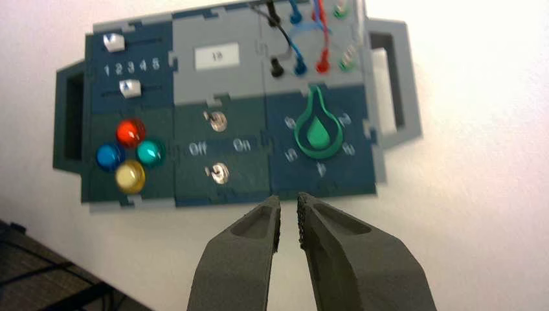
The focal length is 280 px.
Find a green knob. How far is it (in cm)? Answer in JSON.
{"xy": [321, 146], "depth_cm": 24.7}
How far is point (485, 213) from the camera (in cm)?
30.6
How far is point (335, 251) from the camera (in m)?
0.084
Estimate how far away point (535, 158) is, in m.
0.307
